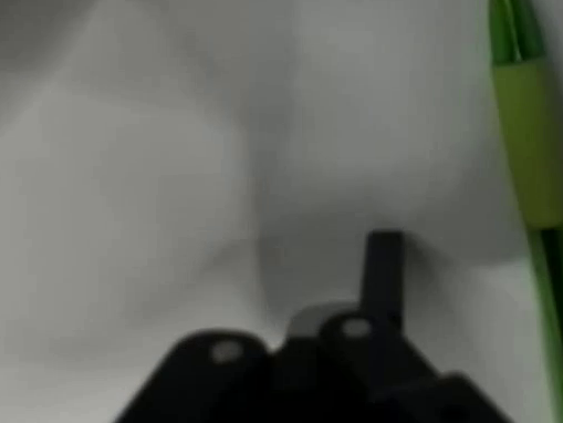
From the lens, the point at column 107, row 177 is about 176 millimeters away.
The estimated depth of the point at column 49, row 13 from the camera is 166 millimeters.
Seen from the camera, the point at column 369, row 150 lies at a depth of 164 millimeters.
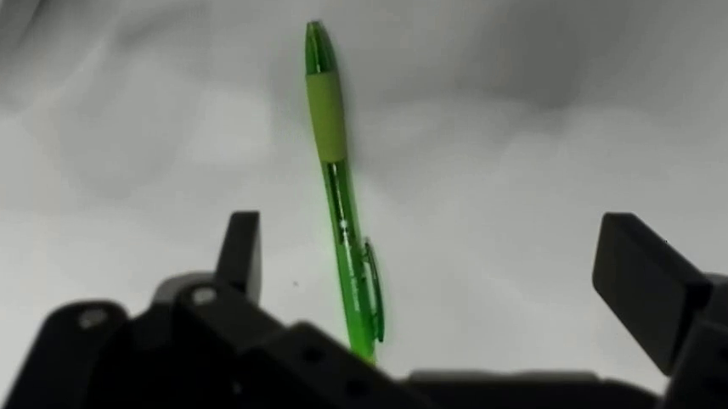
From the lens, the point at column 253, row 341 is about 97 millimeters away.
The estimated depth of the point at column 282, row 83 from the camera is 227 millimeters.
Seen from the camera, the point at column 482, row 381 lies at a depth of 100 millimeters.
